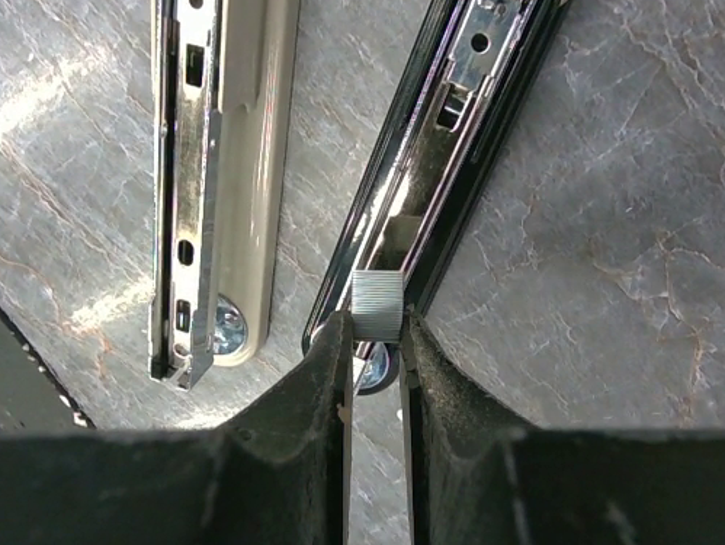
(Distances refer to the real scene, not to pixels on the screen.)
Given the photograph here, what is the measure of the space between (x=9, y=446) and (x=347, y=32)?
14.3 centimetres

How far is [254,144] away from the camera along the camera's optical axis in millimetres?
170

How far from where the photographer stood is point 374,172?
158mm

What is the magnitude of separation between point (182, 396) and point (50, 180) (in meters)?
0.10

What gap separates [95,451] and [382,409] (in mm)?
189

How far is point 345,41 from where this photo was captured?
0.16 metres

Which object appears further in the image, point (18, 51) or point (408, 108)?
point (18, 51)

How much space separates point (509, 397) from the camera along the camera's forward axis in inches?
7.83

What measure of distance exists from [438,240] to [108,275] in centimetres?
13.7

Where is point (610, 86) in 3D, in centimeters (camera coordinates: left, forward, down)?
(-6.5, 14.3, -4.8)

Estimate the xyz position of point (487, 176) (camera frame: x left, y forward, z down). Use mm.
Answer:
(-35, 158, -27)

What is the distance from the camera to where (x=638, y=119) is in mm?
145

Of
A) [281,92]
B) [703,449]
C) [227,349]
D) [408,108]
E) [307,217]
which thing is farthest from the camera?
[227,349]

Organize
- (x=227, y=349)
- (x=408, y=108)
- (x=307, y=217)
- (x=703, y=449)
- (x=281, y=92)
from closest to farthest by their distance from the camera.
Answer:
1. (x=703, y=449)
2. (x=408, y=108)
3. (x=281, y=92)
4. (x=307, y=217)
5. (x=227, y=349)

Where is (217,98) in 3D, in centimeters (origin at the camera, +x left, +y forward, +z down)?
(3.7, 14.3, -4.4)

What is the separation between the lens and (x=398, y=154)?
5.66 inches

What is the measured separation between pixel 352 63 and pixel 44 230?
0.466 feet

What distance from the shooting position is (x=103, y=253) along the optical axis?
219 millimetres

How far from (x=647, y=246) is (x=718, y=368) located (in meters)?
0.05

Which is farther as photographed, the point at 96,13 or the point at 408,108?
the point at 96,13

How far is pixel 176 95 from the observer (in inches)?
5.90

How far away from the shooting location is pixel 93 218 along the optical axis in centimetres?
21.2

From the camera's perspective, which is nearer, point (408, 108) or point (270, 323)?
point (408, 108)
